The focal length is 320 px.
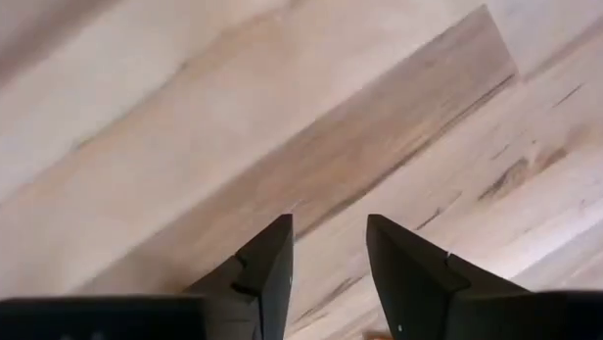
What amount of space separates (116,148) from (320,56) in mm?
105

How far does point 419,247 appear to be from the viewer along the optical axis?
78 mm

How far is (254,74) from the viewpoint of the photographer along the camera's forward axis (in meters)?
0.144

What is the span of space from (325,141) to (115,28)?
0.104 meters

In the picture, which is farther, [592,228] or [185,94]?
[592,228]

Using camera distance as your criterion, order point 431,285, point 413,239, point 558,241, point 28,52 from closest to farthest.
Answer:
point 431,285 → point 413,239 → point 28,52 → point 558,241

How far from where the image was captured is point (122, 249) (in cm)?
15.8

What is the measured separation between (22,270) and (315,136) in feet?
0.521

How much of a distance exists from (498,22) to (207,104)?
0.141 m

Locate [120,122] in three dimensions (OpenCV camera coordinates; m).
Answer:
(-0.083, -0.022, 0.147)

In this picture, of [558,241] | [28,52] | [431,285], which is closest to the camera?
[431,285]

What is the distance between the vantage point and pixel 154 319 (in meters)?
0.035

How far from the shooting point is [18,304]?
0.035 metres

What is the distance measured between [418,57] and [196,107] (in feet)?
0.344

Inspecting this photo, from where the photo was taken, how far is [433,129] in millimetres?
155

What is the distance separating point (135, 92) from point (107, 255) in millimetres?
81

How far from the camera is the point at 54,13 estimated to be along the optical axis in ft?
0.443

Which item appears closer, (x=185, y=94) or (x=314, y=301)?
(x=185, y=94)

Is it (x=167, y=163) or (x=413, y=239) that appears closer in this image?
(x=413, y=239)

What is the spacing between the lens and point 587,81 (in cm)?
15.7

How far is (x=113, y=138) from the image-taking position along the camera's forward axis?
14.9 cm

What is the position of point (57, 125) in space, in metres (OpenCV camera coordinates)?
(-0.112, -0.020, 0.145)

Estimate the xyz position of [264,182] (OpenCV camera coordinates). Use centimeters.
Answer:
(-1.8, 0.6, 15.6)
